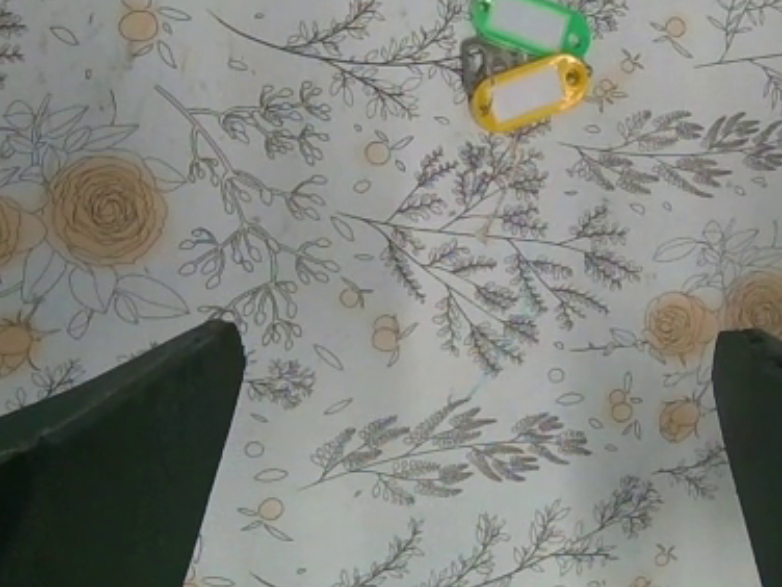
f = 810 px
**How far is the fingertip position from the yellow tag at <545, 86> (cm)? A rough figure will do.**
18 centimetres

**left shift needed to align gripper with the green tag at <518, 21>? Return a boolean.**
false

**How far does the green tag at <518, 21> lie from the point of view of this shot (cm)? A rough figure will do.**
31 centimetres

